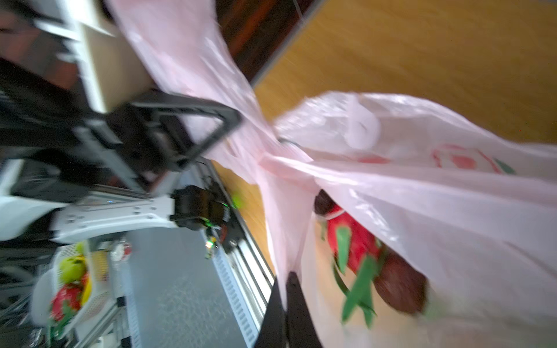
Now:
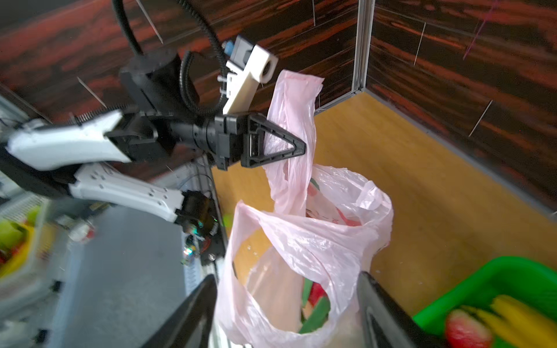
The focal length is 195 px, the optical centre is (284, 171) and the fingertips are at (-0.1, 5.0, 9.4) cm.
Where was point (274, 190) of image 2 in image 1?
[240, 171]
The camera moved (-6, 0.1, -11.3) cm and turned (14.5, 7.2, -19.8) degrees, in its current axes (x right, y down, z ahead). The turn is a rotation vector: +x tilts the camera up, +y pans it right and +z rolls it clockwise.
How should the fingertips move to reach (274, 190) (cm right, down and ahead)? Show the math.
Same point in image 1: (240, 171)
Lens distortion: small
Without the rotation = (240, 171) rotated by (-14.5, -7.2, 19.8) degrees = (206, 201)
Parallax in x = 206 - 274 = -68 px
Pixels from centre = 206 - 284 = -78 px
Depth = (focal length · move right - pixels from centre · move ahead) / parallax = (195 · (-6) - (-78) · (-11.3)) / (-68) = (-1170 - 881.4) / (-68) = -2051.4 / (-68) = 30.2 cm
Right of the camera = (x - centre x) · depth / focal length = (274 - 284) · 30.2 / 195 = -1.5 cm
Down from the camera = (y - centre y) · depth / focal length = (190 - 171) · 30.2 / 195 = 2.9 cm
Offset = (right, down, depth) - fingertips = (-1.5, 2.9, 30.2) - (-0.1, 5.0, 9.4) = (-1.4, -2.1, 20.8) cm
Between the fingers? no
